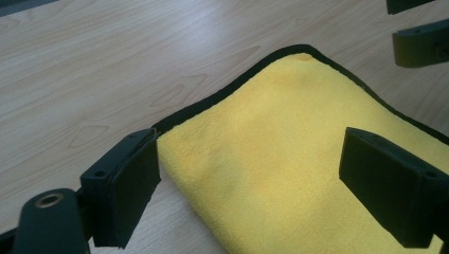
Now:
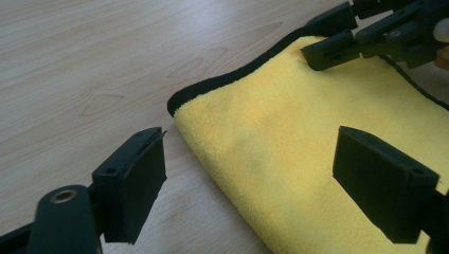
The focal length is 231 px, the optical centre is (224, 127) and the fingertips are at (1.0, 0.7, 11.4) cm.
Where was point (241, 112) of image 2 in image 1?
[217, 138]
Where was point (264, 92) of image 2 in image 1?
[239, 117]
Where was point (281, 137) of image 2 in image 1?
[255, 160]
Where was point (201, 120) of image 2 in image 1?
[177, 150]
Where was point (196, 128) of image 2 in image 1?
[172, 158]
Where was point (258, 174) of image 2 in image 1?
[231, 198]
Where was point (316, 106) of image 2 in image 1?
[289, 128]
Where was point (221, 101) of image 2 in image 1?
[198, 128]
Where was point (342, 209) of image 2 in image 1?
[313, 227]
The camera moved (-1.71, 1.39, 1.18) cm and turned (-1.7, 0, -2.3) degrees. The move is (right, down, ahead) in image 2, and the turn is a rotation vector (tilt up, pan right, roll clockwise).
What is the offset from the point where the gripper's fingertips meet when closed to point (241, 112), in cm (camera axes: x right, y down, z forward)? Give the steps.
In image 1: (217, 138)
Lens distortion: small
Without the rotation = (217, 138) rotated by (1.7, 0, 2.3) degrees = (217, 131)
Parallax in x = 217 − 241 = -24 px
Pixels from centre = 217 − 224 = -7 px
Depth = (focal length × move right − pixels from centre × move ahead) / parallax = (231 × (-1.71) − (-7) × 1.18) / (-24) = (-395.01 − (-8.26)) / (-24) = -386.75 / (-24) = 16.1 cm
Right of the camera = (x − centre x) × depth / focal length = (241 − 224) × 16.1 / 231 = 1.2 cm
Down from the camera = (y − centre y) × depth / focal length = (112 − 127) × 16.1 / 231 = -1.0 cm
From the fingertips = (right, down, depth) − fingertips = (1.2, -1.0, 16.1) − (1.0, 0.7, 11.4) = (0.2, -1.7, 4.7) cm
Between the fingers? no
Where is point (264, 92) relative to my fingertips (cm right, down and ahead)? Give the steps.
In image 1: (239, 117)
Lens distortion: small
Without the rotation = (239, 117) rotated by (1.7, 0, 2.3) degrees = (240, 111)
Parallax in x = 240 − 264 = -24 px
Pixels from centre = 240 − 224 = 16 px
Depth = (focal length × move right − pixels from centre × move ahead) / parallax = (231 × (-1.71) − 16 × 1.18) / (-24) = (-395.01 − 18.88) / (-24) = -413.89 / (-24) = 17.2 cm
Right of the camera = (x − centre x) × depth / focal length = (264 − 224) × 17.2 / 231 = 3.0 cm
Down from the camera = (y − centre y) × depth / focal length = (92 − 127) × 17.2 / 231 = -2.6 cm
From the fingertips = (right, down, depth) − fingertips = (3.0, -2.6, 17.2) − (1.0, 0.7, 11.4) = (2.0, -3.3, 5.8) cm
Between the fingers? no
